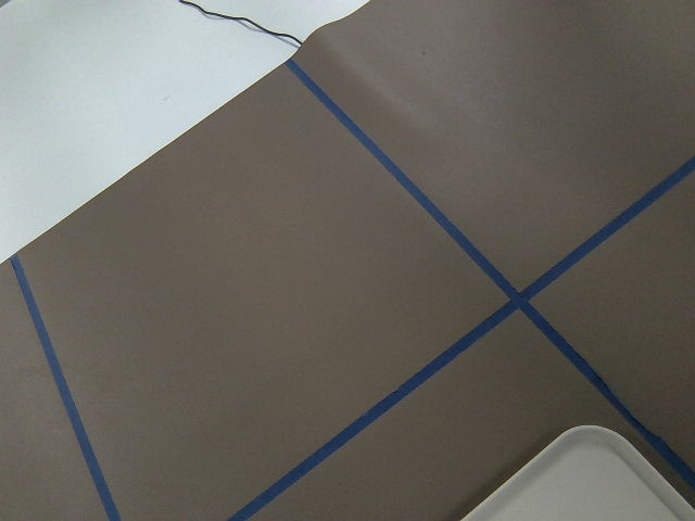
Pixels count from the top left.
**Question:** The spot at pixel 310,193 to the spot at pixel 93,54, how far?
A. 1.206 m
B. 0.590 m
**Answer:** B.

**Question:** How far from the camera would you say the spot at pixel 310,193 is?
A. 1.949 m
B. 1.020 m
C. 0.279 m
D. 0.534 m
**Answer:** D.

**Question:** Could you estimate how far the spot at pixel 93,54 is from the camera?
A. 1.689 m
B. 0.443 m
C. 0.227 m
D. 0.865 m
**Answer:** D.

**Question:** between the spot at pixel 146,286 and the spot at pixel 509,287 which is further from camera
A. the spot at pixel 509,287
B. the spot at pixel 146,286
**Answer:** B.

